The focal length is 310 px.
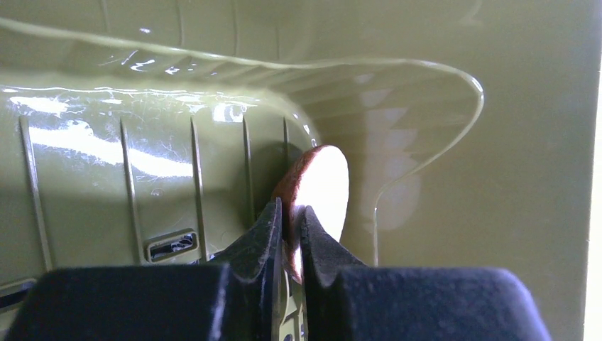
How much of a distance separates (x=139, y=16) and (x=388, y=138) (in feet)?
0.47

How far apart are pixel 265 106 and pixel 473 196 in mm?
126

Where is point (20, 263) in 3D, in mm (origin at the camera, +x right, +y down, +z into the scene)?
(-97, 32, 107)

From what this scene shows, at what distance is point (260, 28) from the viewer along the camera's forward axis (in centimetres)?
18.5

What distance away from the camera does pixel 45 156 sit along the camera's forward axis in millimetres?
111

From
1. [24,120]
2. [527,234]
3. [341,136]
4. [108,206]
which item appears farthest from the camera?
[341,136]

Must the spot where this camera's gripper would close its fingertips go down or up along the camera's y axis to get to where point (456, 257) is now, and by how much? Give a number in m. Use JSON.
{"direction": "down", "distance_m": 0.029}

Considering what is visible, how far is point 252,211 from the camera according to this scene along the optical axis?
0.600 feet

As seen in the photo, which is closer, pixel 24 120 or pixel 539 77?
pixel 24 120

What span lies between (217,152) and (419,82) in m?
0.11

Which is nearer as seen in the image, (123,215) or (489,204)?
(123,215)

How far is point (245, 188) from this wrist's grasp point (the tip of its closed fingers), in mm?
41

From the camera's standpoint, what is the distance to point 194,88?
0.15 meters

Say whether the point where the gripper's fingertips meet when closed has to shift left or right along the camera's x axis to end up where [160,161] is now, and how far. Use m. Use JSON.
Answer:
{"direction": "left", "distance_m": 0.061}

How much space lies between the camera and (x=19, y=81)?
105 millimetres

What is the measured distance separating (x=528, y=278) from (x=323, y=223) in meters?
0.11

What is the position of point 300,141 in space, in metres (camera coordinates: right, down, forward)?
(0.003, -0.021, 0.207)

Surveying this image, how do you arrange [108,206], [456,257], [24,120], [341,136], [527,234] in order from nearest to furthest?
1. [24,120]
2. [108,206]
3. [527,234]
4. [456,257]
5. [341,136]

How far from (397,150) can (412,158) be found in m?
0.01

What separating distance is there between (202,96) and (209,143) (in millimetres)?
24

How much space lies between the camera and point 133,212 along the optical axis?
134 mm

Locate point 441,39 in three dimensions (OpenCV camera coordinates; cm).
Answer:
(7.1, -6.5, 14.7)

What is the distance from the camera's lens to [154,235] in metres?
0.14

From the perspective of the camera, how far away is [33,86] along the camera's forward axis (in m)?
0.11

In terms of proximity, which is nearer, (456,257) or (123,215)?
(123,215)

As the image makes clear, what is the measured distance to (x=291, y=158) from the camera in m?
0.20

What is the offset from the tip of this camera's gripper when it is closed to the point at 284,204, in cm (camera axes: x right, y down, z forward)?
(-0.3, -0.4, -0.7)
